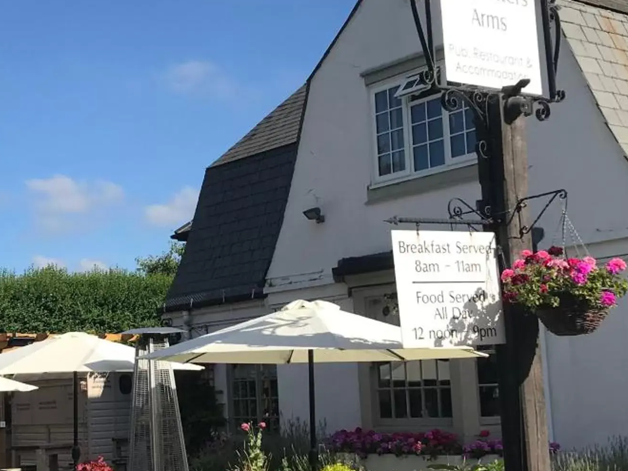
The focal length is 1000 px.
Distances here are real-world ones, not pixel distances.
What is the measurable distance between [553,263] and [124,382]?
41.3 ft

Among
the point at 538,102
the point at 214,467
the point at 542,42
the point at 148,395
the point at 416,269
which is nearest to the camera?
the point at 416,269

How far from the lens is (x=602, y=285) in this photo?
18.6 ft

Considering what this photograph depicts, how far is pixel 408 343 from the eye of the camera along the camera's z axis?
17.2 ft

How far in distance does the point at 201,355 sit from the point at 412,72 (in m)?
5.34

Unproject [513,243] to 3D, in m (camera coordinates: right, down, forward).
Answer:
(1.13, 0.05, 5.93)

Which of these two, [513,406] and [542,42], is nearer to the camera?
[513,406]

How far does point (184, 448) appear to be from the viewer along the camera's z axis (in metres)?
9.59

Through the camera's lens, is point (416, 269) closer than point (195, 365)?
Yes

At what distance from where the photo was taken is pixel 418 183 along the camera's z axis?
12.1 metres

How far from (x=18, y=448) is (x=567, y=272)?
12.7m

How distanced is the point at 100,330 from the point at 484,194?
20.9 meters

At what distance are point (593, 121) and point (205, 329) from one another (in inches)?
287

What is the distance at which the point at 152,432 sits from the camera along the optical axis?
961 cm

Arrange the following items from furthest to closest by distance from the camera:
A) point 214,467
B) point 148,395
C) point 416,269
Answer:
1. point 214,467
2. point 148,395
3. point 416,269

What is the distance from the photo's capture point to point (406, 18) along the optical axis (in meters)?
12.3

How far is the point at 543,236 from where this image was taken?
11185mm

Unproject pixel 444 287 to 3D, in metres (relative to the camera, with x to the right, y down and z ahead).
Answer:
(0.70, 0.29, 5.55)

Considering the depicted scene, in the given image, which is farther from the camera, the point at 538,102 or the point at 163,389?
the point at 163,389

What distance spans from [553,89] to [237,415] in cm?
1034

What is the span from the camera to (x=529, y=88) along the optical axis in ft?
20.2

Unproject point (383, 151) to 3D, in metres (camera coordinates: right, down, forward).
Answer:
(0.84, -1.03, 12.73)

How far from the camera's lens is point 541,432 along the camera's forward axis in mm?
5808
